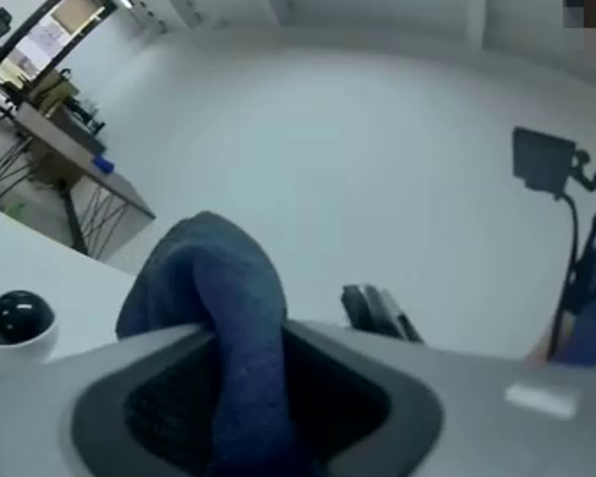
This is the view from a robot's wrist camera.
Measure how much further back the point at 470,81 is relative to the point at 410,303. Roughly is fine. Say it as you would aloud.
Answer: Twenty-six centimetres.
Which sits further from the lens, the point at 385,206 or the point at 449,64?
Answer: The point at 449,64.
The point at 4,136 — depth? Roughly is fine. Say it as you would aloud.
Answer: One hundred sixty-eight centimetres.
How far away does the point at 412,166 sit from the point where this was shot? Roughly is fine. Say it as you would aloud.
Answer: One hundred eighteen centimetres.
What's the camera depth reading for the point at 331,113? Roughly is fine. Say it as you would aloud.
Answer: One hundred forty-four centimetres.
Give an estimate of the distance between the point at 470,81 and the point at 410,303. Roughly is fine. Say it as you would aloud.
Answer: One hundred twenty-four centimetres.
